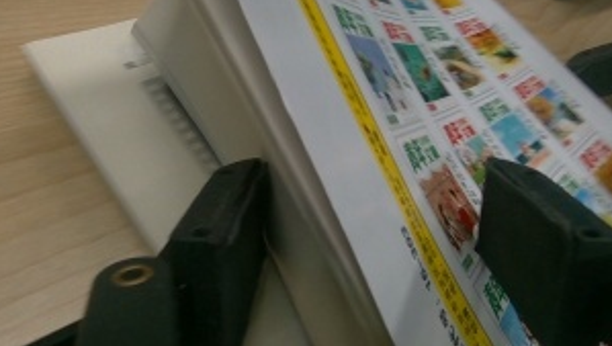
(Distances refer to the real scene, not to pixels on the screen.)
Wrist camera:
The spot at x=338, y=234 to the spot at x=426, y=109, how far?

2.9 inches

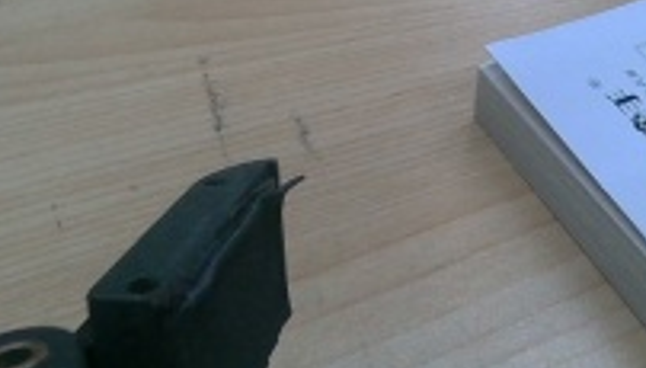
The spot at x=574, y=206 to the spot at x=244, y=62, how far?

4.1 inches

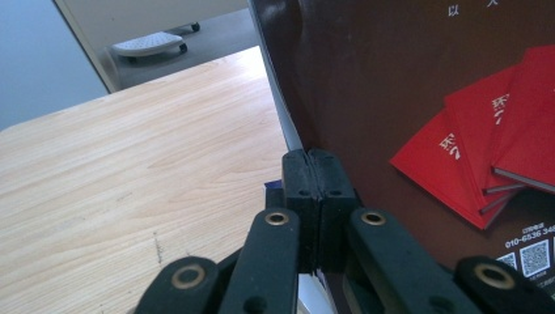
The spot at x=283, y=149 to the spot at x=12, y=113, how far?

52.6 inches

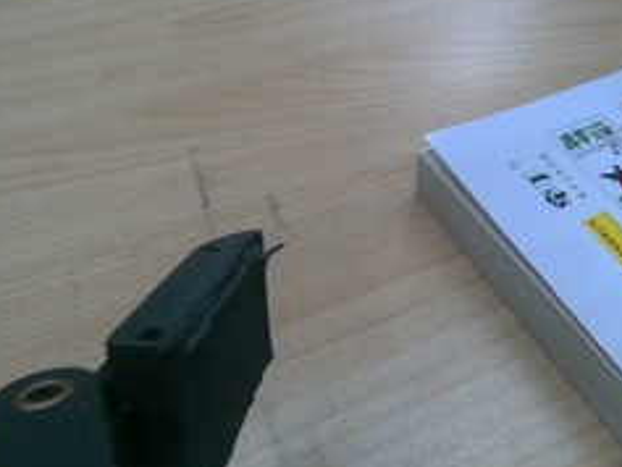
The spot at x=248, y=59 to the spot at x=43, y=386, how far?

7.7 inches

